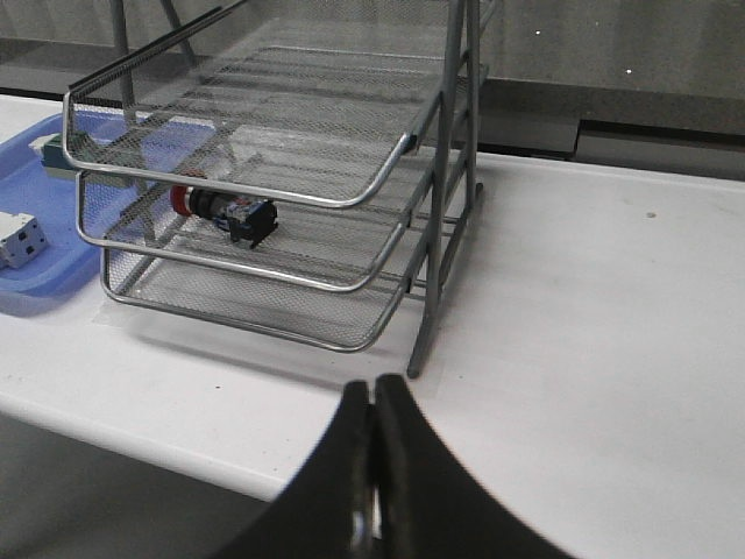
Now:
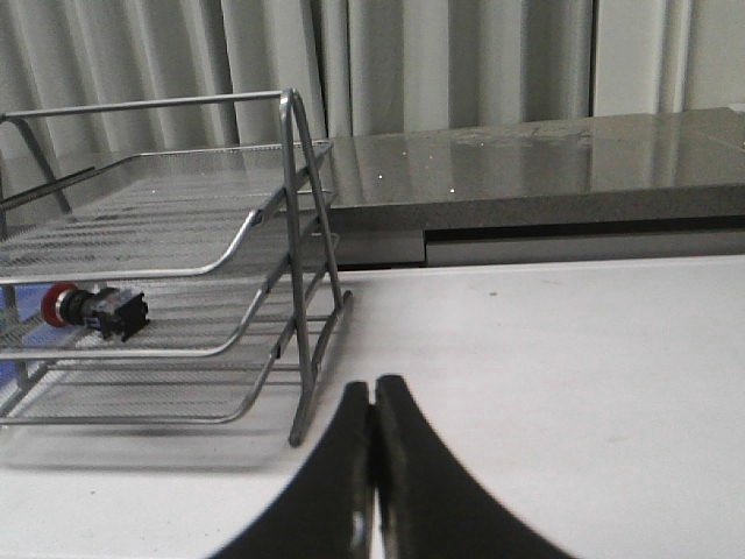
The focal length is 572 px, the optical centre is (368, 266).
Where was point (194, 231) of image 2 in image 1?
[332, 130]
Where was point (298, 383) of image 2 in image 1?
[422, 300]
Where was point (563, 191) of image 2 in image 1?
out of view
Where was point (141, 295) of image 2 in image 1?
[271, 200]
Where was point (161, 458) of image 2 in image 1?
[281, 360]
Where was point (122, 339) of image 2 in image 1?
[251, 246]
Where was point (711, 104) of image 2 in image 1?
out of view
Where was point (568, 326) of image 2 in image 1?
[739, 279]
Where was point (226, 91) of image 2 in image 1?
out of view
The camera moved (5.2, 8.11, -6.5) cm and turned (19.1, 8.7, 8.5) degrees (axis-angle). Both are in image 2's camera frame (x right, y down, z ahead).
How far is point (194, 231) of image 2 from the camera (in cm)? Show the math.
In image 1: (332, 130)
Lens distortion: small
Corrected for the turn = (332, 130) rotated by (-19.1, -8.7, -8.5) degrees = (239, 336)
Parallax in y = 336 - 231 = 105 px
Pixels from centre = 336 - 266 = 70 px
Depth = (focal length · move down - pixels from centre · move ahead) / parallax = (572 · 8.11 - 70 · (-6.5)) / 105 = (4638.92 - (-455)) / 105 = 5093.92 / 105 = 48.5 cm
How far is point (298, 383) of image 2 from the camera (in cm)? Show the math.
In image 1: (422, 300)
Lens distortion: small
Corrected for the turn = (422, 300) rotated by (-19.1, -8.7, -8.5) degrees = (355, 499)
Parallax in y = 499 - 383 = 116 px
Pixels from centre = 499 - 266 = 233 px
Depth = (focal length · move down - pixels from centre · move ahead) / parallax = (572 · 8.11 - 233 · (-6.5)) / 116 = (4638.92 - (-1514.5)) / 116 = 6153.42 / 116 = 53.0 cm
